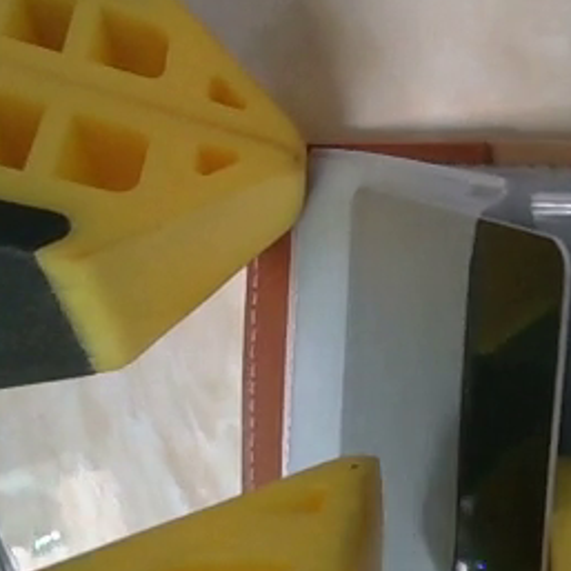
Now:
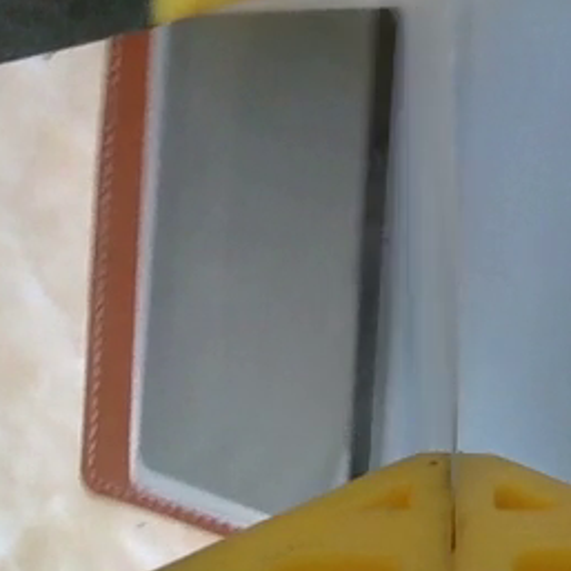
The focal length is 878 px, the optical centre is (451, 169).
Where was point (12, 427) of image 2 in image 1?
[97, 472]
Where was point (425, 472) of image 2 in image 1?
on the gripper
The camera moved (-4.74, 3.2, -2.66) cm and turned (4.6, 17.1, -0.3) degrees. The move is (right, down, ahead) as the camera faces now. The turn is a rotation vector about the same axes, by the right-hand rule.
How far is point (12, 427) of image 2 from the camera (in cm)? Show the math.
Match in image 1: (97, 472)
Lens distortion: small
Without the rotation = (97, 472) rotated by (-4.6, -17.1, 0.3) degrees = (-286, 621)
Shift in x = -286 - 12 = -298 px
Pixels from centre = -286 - 451 = -737 px
Depth = (focal length * move right - pixels from centre * move ahead) / shift = (878 * (-4.74) - (-737) * (-2.66)) / (-298) = (-4161.72 - 1960.42) / (-298) = -6122.14 / (-298) = 20.5 cm
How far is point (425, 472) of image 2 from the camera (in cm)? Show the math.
Match in image 1: it moves with the camera, so can't triangulate
Depth by eye ~ 8.4 cm
